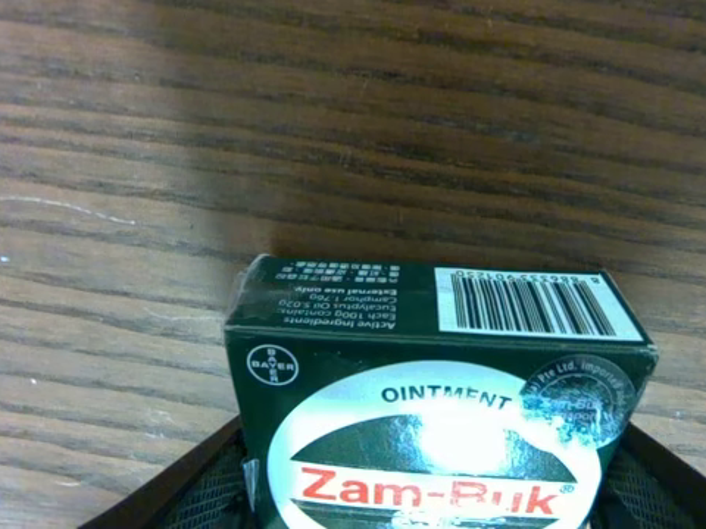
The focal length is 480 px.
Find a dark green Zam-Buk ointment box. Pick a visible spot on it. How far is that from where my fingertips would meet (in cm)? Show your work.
Where the fingertips would meet: at (409, 434), depth ≈ 9.5 cm
Dark green Zam-Buk ointment box: at (433, 353), depth ≈ 6.7 cm
Forward = object depth - fingertip depth = 6.7 - 9.5 = -2.8 cm
Right of the fingertips ≈ 0.4 cm
Down from the fingertips ≈ -2.1 cm
Total distance = √(forward² + right² + down²) = √((-2.8)² + 0.4² + (-2.1)²) = 3.5 cm
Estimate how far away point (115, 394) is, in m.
0.111
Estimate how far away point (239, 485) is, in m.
0.080
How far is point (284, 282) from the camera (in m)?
0.077
